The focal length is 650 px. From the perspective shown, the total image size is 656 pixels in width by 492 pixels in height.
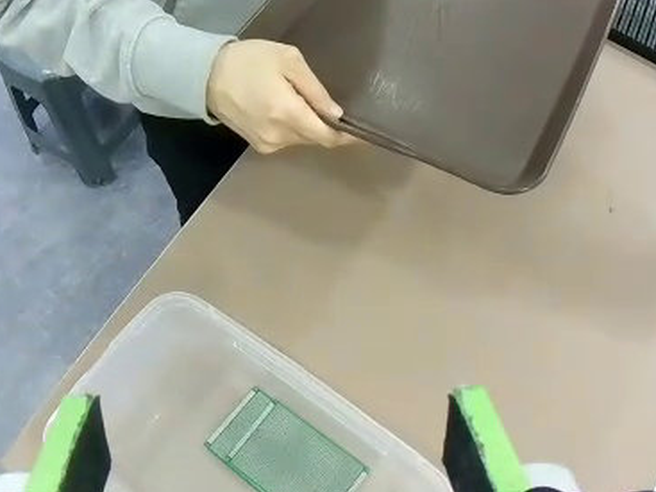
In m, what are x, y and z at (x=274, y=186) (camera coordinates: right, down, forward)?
(-0.061, -0.067, 0.731)

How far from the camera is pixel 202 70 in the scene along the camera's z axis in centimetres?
47.0

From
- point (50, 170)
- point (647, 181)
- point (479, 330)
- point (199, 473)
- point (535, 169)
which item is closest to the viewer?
point (535, 169)

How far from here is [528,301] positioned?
677mm

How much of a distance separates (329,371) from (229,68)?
1.063 feet

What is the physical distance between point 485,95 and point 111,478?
504 millimetres

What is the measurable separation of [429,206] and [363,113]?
0.747 ft

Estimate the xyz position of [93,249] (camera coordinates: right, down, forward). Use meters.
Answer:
(-0.630, 0.014, 1.661)

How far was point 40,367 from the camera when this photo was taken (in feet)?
5.009

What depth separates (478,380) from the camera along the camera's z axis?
0.643 metres

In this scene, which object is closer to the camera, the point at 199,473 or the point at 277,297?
the point at 199,473

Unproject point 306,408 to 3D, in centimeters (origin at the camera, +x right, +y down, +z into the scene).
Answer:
(-2.0, 16.2, 62.8)

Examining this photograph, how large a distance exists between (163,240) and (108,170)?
0.860ft

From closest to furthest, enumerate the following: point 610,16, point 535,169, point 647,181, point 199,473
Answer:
point 535,169 < point 610,16 < point 199,473 < point 647,181

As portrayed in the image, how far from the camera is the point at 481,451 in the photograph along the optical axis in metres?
0.116

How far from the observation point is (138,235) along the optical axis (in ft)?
5.509

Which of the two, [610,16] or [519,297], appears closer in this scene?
[610,16]

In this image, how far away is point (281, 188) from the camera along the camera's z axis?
0.731 m

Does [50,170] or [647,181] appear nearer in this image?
[647,181]

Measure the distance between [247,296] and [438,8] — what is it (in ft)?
1.150

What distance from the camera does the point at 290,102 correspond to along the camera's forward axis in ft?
1.533

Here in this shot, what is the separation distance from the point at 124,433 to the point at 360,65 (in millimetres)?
426

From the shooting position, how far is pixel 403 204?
0.723 meters
